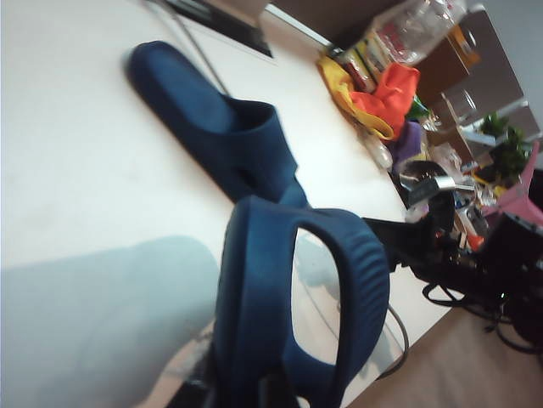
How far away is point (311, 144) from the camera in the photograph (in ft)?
2.234

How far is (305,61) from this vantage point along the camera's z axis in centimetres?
82.7

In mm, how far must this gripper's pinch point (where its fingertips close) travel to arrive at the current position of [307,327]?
404

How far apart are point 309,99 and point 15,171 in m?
0.554

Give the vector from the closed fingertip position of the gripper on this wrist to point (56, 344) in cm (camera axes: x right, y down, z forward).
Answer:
(-14.4, 5.8, 17.1)

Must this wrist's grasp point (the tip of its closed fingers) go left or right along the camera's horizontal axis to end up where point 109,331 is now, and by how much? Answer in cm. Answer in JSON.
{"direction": "left", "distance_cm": 12.1}

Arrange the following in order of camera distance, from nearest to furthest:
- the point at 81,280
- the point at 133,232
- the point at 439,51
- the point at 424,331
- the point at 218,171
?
1. the point at 81,280
2. the point at 133,232
3. the point at 218,171
4. the point at 424,331
5. the point at 439,51

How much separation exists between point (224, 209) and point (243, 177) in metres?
0.046

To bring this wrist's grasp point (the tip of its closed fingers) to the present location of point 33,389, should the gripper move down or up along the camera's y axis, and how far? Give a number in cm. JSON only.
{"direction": "down", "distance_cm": 8.0}

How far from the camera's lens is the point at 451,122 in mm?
977

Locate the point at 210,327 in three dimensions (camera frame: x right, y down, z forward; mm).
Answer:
(-65, 117, 368)

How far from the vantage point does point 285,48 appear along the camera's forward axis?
778mm

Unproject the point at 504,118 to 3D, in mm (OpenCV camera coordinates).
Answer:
(752, -287, 1289)

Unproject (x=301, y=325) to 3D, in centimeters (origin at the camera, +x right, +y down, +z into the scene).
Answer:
(2.8, 14.7, 47.3)

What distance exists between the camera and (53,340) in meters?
0.266

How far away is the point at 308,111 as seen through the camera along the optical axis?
2.387 ft

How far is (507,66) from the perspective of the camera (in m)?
1.334

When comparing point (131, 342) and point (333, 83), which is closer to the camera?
point (131, 342)

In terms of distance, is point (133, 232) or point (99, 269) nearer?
point (99, 269)

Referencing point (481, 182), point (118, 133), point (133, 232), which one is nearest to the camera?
point (133, 232)

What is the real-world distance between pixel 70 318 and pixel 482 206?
1133 millimetres

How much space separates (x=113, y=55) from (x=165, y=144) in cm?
11.6

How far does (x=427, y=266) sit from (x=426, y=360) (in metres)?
1.720

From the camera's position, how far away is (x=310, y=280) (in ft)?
1.727

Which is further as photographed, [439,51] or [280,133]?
[439,51]

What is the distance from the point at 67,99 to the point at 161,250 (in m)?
0.167

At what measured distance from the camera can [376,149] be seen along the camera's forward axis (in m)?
0.855
